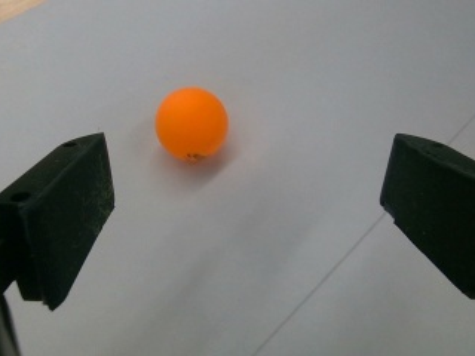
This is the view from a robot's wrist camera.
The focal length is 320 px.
Query: Width of the orange ball at pixel x=190, y=119 greater than 0.8 in?
Result: yes
